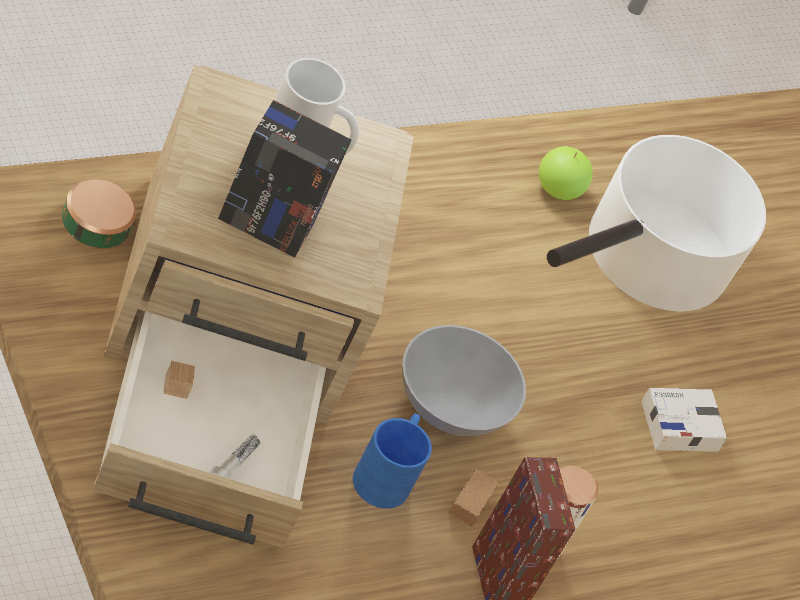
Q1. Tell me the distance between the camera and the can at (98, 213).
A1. Around 11.5 feet

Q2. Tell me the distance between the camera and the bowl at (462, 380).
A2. Around 11.7 feet

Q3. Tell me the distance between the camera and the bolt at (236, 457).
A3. Around 10.9 feet

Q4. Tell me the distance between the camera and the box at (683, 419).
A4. Around 11.8 feet

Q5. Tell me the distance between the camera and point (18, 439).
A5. Around 13.8 feet

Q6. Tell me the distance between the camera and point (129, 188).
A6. Around 11.8 feet

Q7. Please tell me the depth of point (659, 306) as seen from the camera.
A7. Around 12.3 feet

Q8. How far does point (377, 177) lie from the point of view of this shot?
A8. Around 11.3 feet

